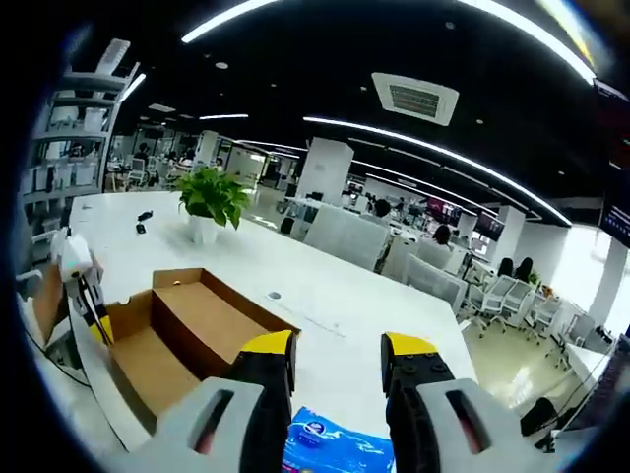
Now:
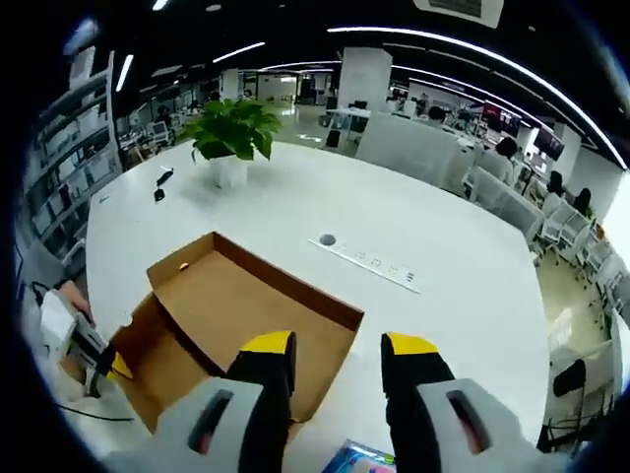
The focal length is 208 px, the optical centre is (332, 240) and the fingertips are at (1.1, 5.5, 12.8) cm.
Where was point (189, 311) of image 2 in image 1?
[186, 313]
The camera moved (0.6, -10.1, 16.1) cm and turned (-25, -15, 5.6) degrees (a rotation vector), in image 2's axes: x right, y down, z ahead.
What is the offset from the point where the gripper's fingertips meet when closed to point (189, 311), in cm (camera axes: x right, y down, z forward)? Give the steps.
Match in image 1: (186, 313)
Lens distortion: too large to triangulate
Depth ≈ 22.9 cm
Right of the camera ≈ -20.1 cm
Down from the camera ≈ 10.1 cm
Offset = (right, down, depth) − fingertips = (-20.1, 10.1, 22.9) − (1.1, 5.5, 12.8) = (-21.2, 4.6, 10.1) cm
Between the fingers? no
